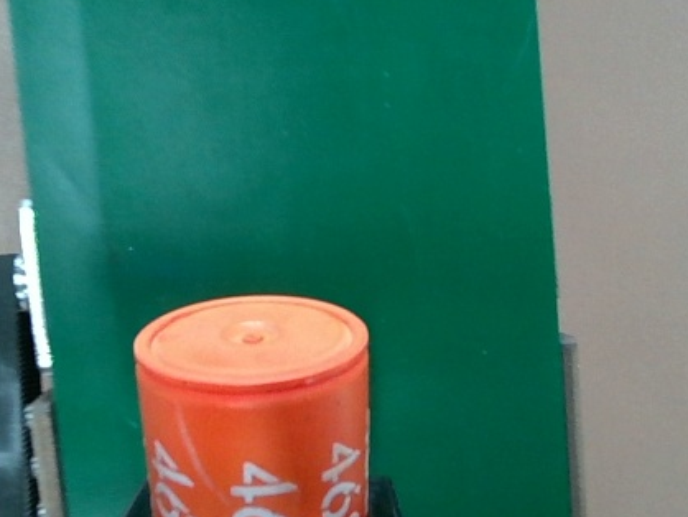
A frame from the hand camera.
### I want the one farther from the camera, the orange cylinder located at [251, 486] or the green belt located at [270, 116].
A) the orange cylinder
B) the green belt
B) the green belt

### For this image, determine the depth of the surface at [496, 181].
A) 19.1 centimeters
B) 41.1 centimeters
A) 19.1 centimeters

### For this image, determine the depth of the surface at [384, 104].
A) 10.8 centimeters
B) 18.4 centimeters
B) 18.4 centimeters

### Range to the surface at [120, 488]?
A) 17.4 centimeters
B) 27.4 centimeters
C) 11.0 centimeters
A) 17.4 centimeters

### Can you tell how far the surface at [89, 488] is from the camera?
A) 7.2 centimeters
B) 17.2 centimeters
C) 26.6 centimeters
D) 11.1 centimeters
B) 17.2 centimeters

### Depth of the surface at [257, 15] from the viewer?
A) 27.1 centimeters
B) 17.8 centimeters
B) 17.8 centimeters

